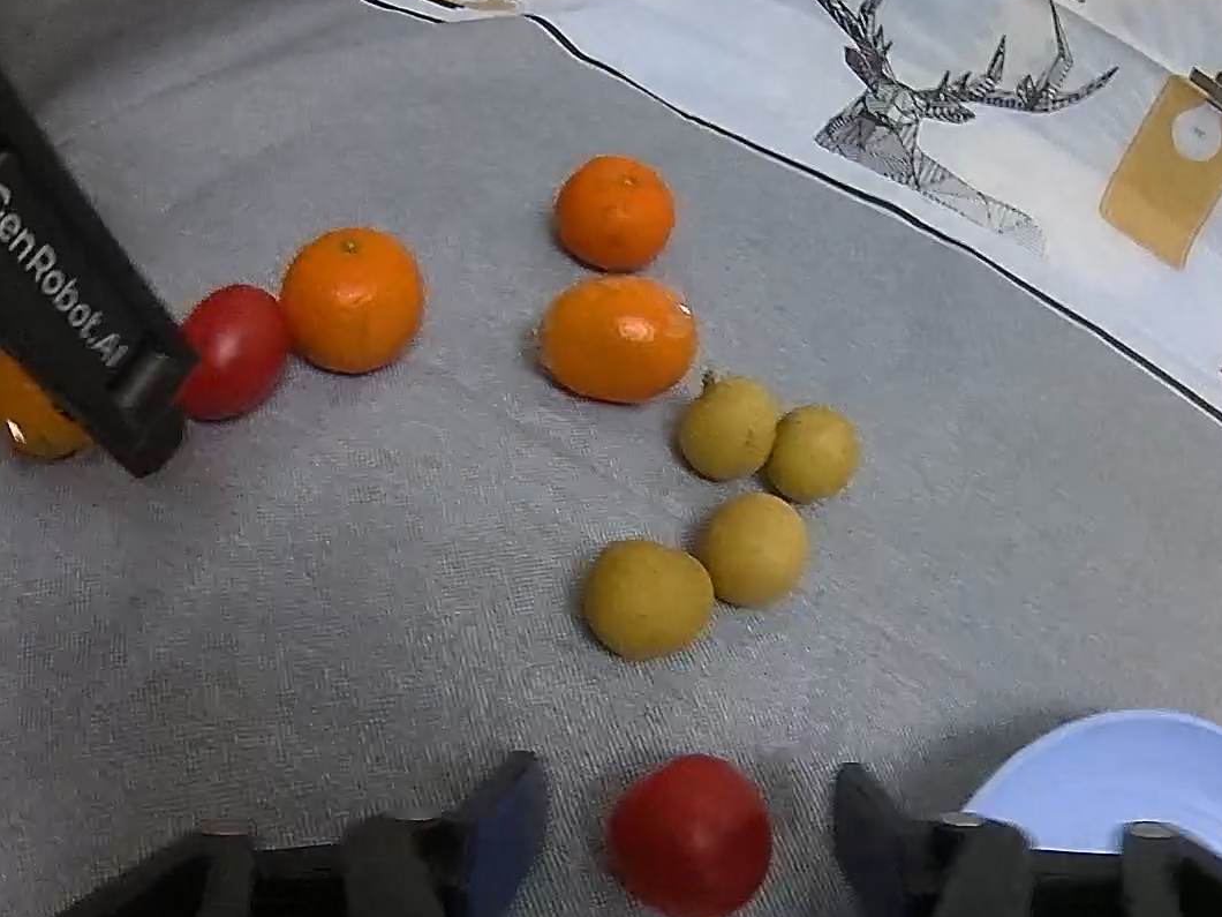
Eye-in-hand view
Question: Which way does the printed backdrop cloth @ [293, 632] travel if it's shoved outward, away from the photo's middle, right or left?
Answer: left

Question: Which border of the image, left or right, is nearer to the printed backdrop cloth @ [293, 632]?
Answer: left

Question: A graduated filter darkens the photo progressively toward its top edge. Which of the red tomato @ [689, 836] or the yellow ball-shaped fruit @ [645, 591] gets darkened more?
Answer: the yellow ball-shaped fruit

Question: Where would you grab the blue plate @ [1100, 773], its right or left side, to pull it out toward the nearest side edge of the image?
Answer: right

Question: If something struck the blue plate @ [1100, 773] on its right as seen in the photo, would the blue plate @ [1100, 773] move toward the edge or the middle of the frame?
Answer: the middle

